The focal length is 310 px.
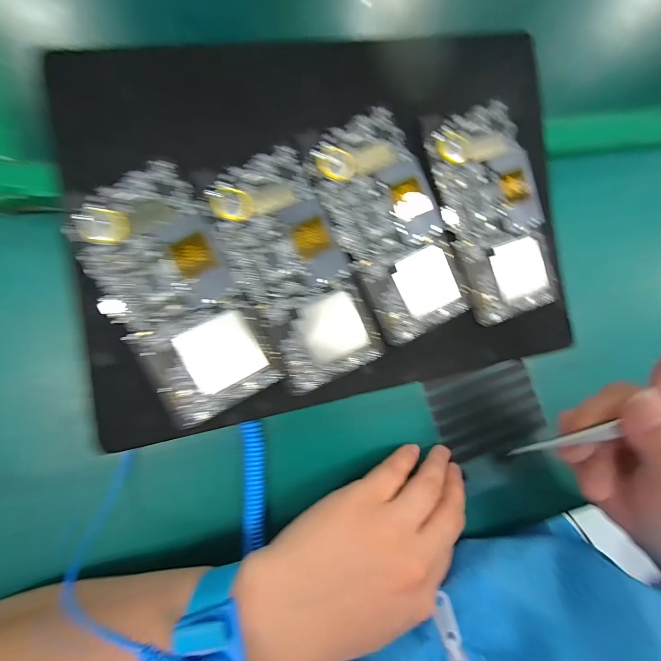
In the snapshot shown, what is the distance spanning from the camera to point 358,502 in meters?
0.178

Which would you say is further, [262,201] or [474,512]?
[474,512]

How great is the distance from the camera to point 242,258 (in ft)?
0.657

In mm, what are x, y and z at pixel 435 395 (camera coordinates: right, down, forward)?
(84, 51, 243)

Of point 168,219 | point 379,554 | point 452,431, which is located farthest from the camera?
point 452,431

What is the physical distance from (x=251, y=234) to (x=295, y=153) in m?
0.063

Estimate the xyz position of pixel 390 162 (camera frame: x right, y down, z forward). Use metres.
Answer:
(0.042, -0.118, 0.216)

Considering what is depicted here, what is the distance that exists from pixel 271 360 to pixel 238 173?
12.2 centimetres

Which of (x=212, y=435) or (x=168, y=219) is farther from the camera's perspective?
(x=212, y=435)

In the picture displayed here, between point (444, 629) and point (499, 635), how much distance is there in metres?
0.028

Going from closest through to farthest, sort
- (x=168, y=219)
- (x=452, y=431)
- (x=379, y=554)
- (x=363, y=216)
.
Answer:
(x=379, y=554) < (x=168, y=219) < (x=363, y=216) < (x=452, y=431)

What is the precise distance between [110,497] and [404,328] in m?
0.219

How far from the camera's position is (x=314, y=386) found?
21.0 centimetres

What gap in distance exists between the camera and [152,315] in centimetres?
18.8

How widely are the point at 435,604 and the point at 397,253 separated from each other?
21.4 centimetres

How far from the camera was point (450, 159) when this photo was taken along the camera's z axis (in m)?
0.223

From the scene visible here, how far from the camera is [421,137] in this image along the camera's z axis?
0.217m

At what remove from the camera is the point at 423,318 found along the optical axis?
8.95 inches

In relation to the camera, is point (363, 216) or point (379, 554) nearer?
point (379, 554)

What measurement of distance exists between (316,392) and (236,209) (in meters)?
0.131

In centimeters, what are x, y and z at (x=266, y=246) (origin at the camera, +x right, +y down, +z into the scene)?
(-4.2, -5.6, 20.4)

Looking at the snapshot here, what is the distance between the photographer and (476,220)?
0.750ft

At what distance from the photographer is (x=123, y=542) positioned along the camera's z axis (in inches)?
7.14
